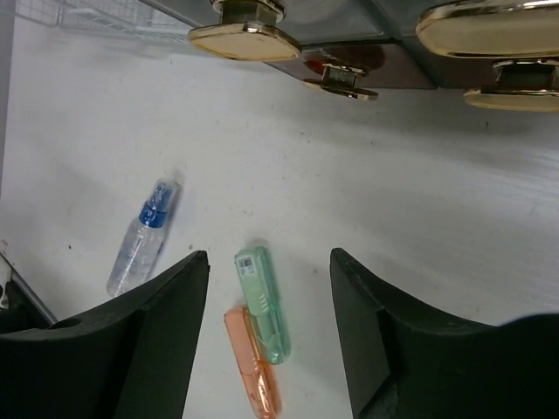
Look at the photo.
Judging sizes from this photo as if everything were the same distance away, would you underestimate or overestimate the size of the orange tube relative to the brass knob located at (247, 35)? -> underestimate
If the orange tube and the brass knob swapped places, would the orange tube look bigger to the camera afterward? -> yes
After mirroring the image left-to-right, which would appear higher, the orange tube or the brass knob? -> the brass knob
